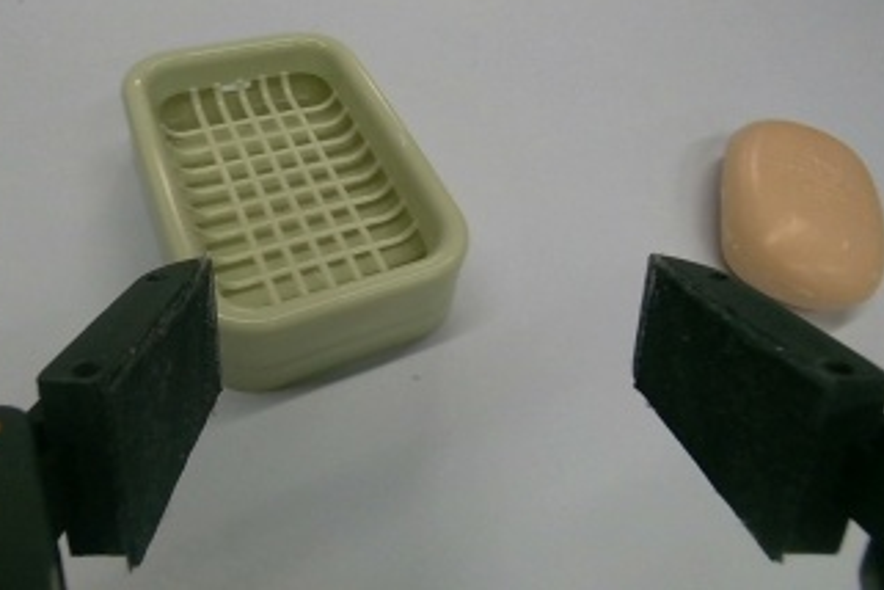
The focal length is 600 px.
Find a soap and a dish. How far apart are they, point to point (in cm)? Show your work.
Soap: at (805, 210), depth ≈ 21.0 cm
Dish: at (293, 205), depth ≈ 19.3 cm
Difference across the image ≈ 17.9 cm
Depth difference = 21.0 - 19.3 = 1.7 cm
Total distance = √(difference across the image² + depth difference²) = √(17.9² + 1.7²) = 18.0 cm
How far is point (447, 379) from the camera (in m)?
0.183
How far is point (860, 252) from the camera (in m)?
0.203
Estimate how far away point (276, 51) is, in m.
0.221
